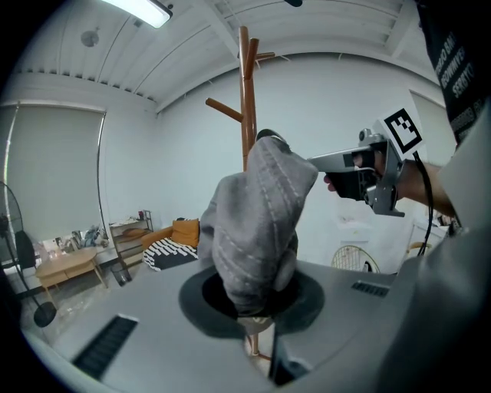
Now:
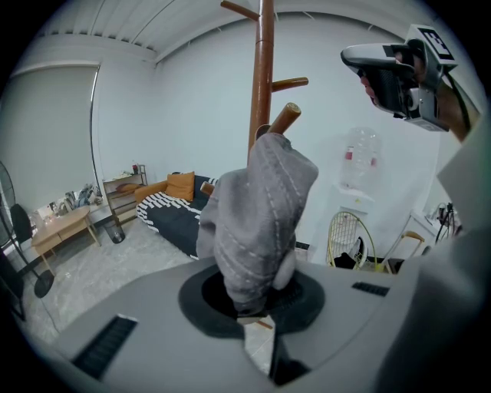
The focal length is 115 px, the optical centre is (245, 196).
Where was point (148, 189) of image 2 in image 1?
[154, 235]
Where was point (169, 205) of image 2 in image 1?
[175, 252]
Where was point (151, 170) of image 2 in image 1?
[156, 216]
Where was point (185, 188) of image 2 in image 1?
[190, 235]
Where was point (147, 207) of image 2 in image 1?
[154, 254]
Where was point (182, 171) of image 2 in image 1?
[187, 218]
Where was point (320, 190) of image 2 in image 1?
[320, 226]
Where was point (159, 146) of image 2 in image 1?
[163, 192]
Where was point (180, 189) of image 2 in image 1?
[186, 236]
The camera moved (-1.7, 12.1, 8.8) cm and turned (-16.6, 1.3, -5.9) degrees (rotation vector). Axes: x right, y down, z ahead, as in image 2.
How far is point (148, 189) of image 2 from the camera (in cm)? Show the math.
In image 1: (154, 235)
Lens distortion: too large to triangulate
Estimated depth ≈ 130.1 cm
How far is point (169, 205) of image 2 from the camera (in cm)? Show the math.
In image 1: (175, 252)
Lens distortion: too large to triangulate
Estimated depth ≈ 121.1 cm
